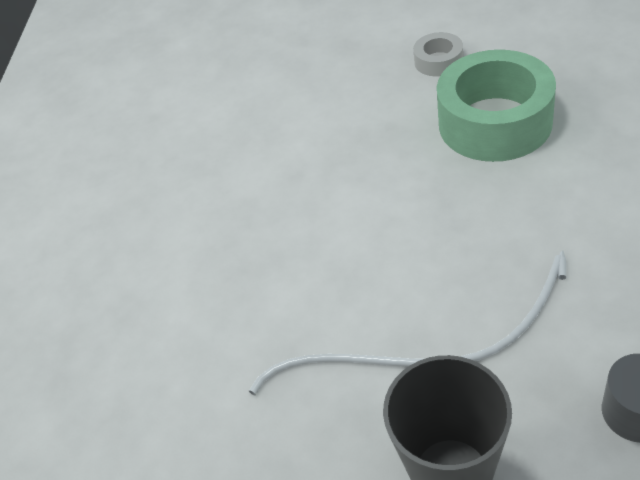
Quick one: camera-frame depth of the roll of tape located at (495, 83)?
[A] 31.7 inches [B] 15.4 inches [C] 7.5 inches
A
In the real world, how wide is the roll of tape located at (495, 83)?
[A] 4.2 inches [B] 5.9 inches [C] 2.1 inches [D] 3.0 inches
A
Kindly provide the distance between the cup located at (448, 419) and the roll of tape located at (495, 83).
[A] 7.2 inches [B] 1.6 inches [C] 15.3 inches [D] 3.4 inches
C
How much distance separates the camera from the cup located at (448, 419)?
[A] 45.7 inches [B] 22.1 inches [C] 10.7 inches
B
